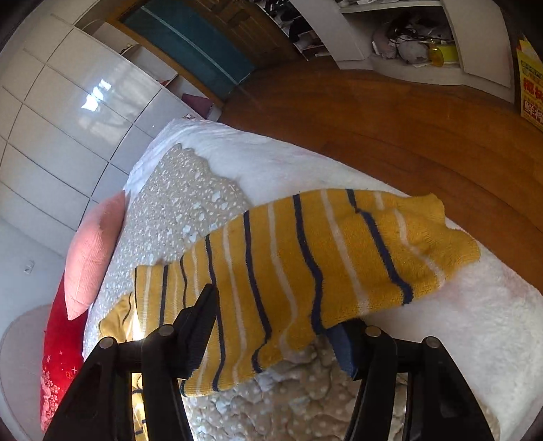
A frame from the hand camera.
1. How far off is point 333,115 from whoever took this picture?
105.2 cm
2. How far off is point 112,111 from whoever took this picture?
136.9 cm
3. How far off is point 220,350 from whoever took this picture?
11.8 cm
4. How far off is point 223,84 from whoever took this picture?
253.3 cm
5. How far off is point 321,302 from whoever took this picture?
9.7 cm
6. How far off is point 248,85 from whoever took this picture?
229.9 cm
